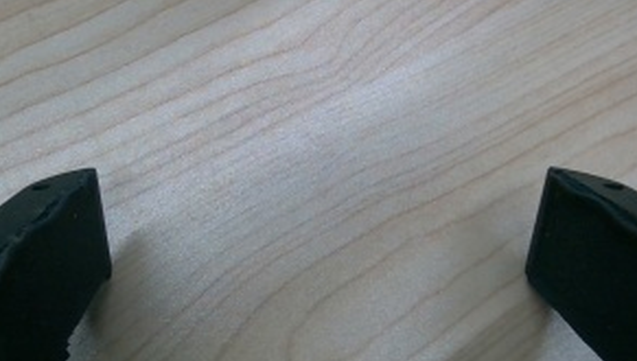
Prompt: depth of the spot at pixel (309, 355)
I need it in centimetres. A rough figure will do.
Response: 9 centimetres

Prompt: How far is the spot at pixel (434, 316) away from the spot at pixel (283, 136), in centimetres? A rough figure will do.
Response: 5 centimetres

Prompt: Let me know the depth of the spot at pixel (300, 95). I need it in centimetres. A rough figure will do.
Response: 12 centimetres

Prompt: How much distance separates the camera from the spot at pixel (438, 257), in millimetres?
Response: 102 millimetres

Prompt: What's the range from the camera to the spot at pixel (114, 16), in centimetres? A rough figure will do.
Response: 12 centimetres

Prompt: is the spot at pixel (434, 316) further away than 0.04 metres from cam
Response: yes

